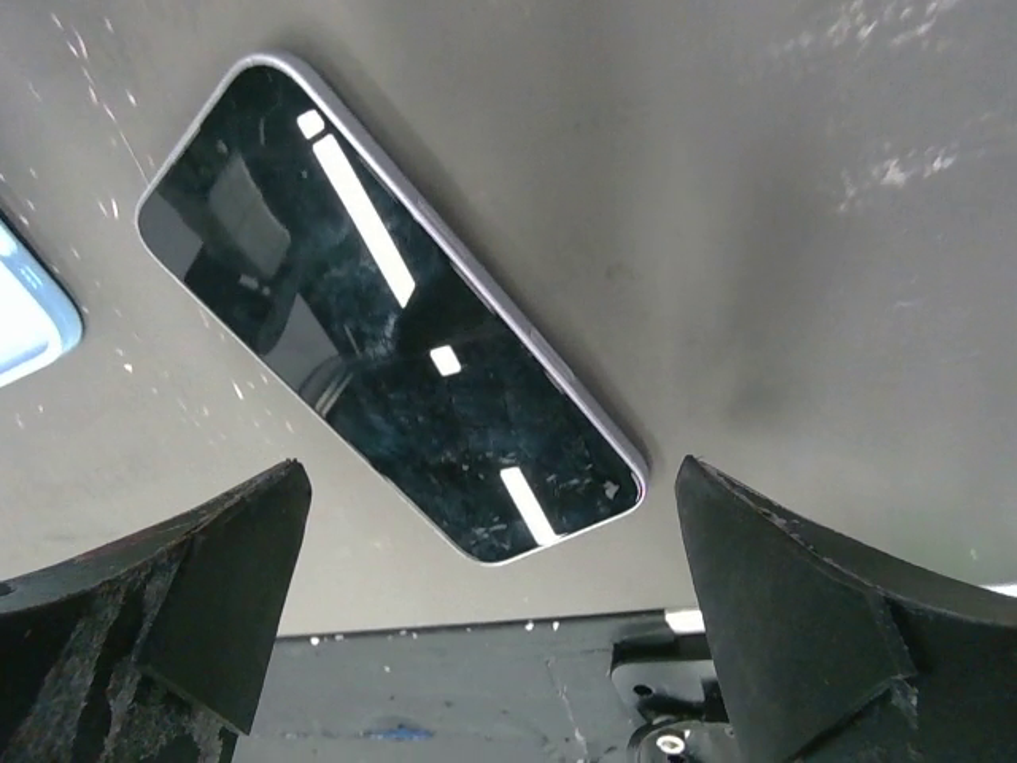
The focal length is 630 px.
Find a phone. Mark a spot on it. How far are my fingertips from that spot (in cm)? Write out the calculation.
Where the fingertips would meet: at (492, 471), depth ≈ 14.9 cm
Phone: at (277, 210), depth ≈ 15.4 cm
Ahead = object depth − fingertip depth = 15.4 − 14.9 = 0.5 cm
Right of the fingertips ≈ -5.4 cm
Down from the fingertips ≈ -6.4 cm
Distance = √(ahead² + right² + down²) = √(0.5² + (-5.4)² + (-6.4)²) = 8.4 cm
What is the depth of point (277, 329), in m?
0.173
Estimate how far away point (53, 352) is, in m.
0.198
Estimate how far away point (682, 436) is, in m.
0.167
